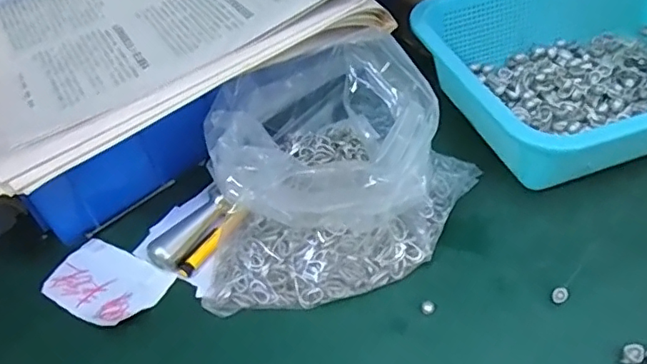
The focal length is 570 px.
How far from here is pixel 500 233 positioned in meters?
0.381

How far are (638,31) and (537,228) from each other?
25.3 centimetres

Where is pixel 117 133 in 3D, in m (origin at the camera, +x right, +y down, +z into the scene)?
(-0.120, -0.028, 0.332)

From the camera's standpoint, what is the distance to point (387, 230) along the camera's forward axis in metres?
0.357

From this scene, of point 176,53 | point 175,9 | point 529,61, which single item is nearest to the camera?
point 176,53

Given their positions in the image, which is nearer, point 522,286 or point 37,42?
point 522,286

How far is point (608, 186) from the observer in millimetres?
403

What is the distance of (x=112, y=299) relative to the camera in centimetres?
37.0

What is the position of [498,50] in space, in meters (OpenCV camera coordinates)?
(0.150, -0.113, 0.487)

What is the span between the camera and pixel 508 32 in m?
0.485

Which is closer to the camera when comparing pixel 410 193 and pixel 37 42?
pixel 410 193

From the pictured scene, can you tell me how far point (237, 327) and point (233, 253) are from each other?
4.7 centimetres

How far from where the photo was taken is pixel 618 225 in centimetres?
38.0

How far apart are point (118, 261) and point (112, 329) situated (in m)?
0.052

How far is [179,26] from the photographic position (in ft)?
1.269

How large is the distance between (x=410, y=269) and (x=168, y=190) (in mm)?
195

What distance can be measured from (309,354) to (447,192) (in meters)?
0.145

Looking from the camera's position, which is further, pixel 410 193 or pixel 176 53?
pixel 176 53

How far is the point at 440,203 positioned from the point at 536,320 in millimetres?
96

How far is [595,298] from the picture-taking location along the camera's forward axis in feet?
1.127

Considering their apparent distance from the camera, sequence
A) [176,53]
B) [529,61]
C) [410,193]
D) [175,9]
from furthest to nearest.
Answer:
[529,61]
[175,9]
[176,53]
[410,193]

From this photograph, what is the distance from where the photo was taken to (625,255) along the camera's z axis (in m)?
0.365

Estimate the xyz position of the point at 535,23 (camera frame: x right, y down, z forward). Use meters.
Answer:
(0.183, -0.137, 0.492)
